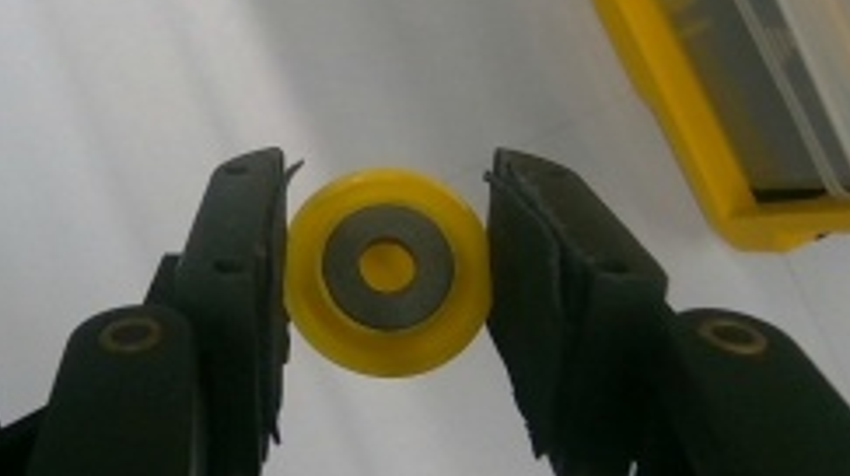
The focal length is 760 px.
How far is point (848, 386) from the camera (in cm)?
34.0
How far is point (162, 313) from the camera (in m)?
0.07
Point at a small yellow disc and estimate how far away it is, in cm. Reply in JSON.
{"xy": [418, 271], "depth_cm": 8.7}
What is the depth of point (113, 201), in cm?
33.3
